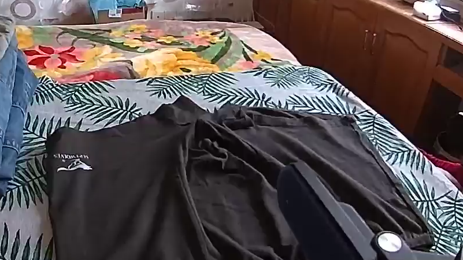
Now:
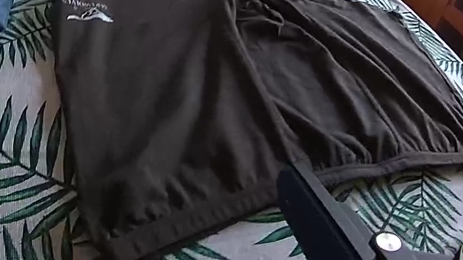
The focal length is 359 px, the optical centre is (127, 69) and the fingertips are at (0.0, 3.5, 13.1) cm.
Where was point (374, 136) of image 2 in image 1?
[289, 245]
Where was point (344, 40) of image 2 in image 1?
[282, 163]
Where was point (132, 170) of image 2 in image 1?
out of view
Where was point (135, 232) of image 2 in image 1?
out of view
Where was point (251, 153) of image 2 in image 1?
out of view
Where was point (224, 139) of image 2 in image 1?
[161, 258]
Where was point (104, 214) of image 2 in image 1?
out of view
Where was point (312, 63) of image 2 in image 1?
[249, 189]
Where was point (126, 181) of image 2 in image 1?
out of view
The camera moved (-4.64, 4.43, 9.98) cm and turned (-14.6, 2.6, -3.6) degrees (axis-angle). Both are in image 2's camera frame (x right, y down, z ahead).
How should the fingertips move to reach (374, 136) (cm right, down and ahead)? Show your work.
Same point in image 1: (289, 245)
Lens distortion: too large to triangulate
Estimated depth ≈ 19.6 cm
Right of the camera ≈ 16.6 cm
Down from the camera ≈ 4.5 cm
From the fingertips = (right, down, depth) - fingertips = (16.6, 4.5, 19.6) - (0.0, 3.5, 13.1) = (16.6, 1.0, 6.5) cm
Would closing now pinch that exact spot? no
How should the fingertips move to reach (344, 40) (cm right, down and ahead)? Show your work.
Same point in image 1: (282, 163)
Lens distortion: too large to triangulate
Estimated depth ≈ 27.4 cm
Right of the camera ≈ 19.2 cm
Down from the camera ≈ -2.5 cm
From the fingertips = (right, down, depth) - fingertips = (19.2, -2.5, 27.4) - (0.0, 3.5, 13.1) = (19.2, -6.0, 14.3) cm
Would closing now pinch that exact spot? no
